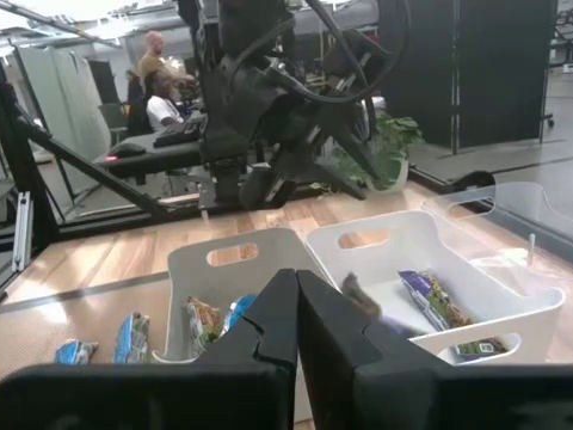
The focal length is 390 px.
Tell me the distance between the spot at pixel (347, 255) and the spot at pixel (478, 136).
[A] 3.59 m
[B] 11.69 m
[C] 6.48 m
A
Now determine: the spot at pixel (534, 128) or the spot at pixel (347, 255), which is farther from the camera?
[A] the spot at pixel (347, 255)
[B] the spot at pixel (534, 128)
B
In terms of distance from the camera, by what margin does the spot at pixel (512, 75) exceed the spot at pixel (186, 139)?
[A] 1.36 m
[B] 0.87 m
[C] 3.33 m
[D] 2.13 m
D
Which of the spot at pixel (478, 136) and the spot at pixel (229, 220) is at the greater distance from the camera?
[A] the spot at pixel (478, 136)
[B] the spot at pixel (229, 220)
A
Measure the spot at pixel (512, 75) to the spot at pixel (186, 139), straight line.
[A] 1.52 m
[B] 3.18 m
B
